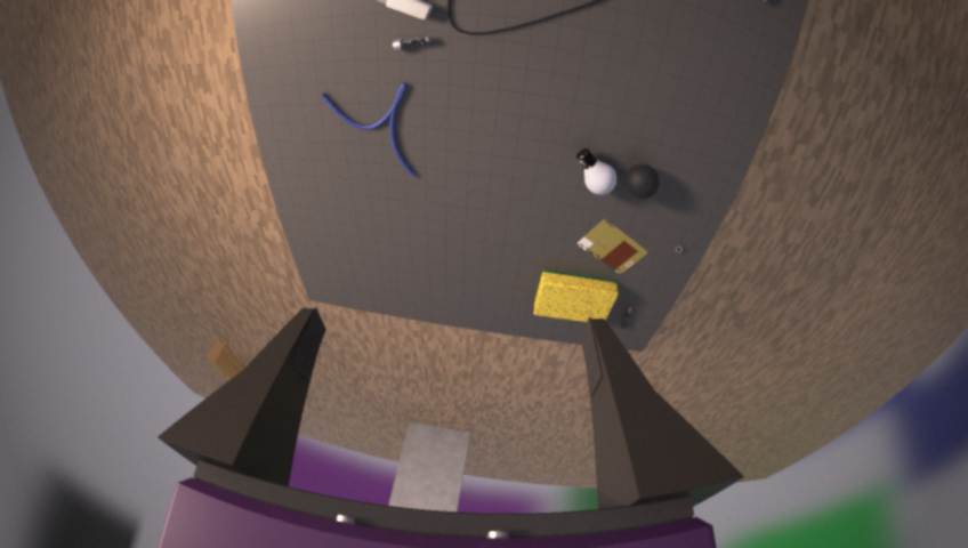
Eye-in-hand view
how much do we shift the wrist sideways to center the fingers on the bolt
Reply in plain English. Best guess: 6.9 centimeters to the left.
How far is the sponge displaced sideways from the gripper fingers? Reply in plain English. Around 13.1 centimeters to the right.
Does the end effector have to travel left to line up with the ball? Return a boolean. false
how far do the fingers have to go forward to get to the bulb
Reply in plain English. 26.5 centimeters from the fingertips.
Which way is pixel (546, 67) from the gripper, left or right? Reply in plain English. Right.
